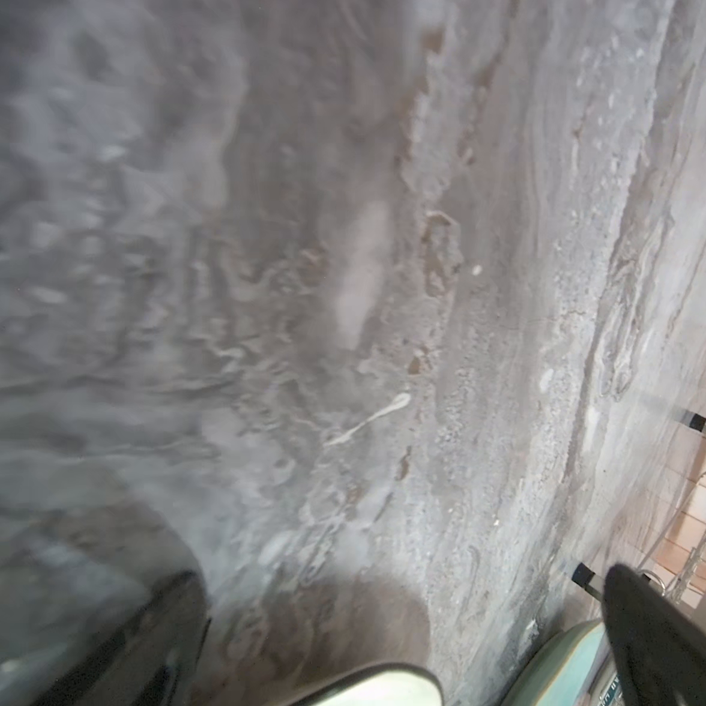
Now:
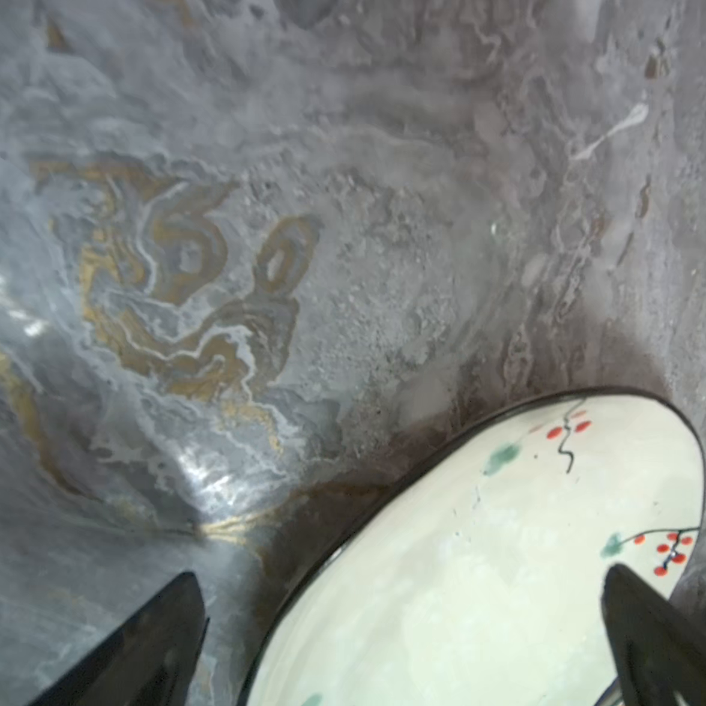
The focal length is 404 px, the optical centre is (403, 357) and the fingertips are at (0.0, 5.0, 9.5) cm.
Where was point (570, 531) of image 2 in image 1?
out of view
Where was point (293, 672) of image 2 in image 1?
out of view
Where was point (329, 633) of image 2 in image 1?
out of view
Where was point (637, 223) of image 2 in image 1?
[396, 485]
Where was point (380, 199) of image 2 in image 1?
[37, 524]
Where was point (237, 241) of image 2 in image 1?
out of view
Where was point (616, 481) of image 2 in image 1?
out of view
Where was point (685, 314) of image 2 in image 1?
[442, 543]
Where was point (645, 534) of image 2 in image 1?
out of view
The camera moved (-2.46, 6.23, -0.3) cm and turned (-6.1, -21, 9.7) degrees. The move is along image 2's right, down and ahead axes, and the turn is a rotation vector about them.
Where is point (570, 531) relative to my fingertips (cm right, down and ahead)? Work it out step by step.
In image 1: out of view, so can't triangulate
Depth by eye ≈ 16.6 cm
Right of the camera ≈ 6.9 cm
Down from the camera ≈ 6.7 cm
Offset = (right, down, depth) - fingertips = (6.9, 6.7, 16.6) - (0.0, 5.0, 9.5) = (6.9, 1.7, 7.1) cm
Between the fingers? no
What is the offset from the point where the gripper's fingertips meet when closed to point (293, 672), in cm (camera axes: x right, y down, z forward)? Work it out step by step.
In image 1: out of view, so can't triangulate
Depth by eye ≈ 11.3 cm
Right of the camera ≈ -3.1 cm
Down from the camera ≈ 8.2 cm
Offset = (right, down, depth) - fingertips = (-3.1, 8.2, 11.3) - (0.0, 5.0, 9.5) = (-3.1, 3.2, 1.8) cm
Between the fingers? no
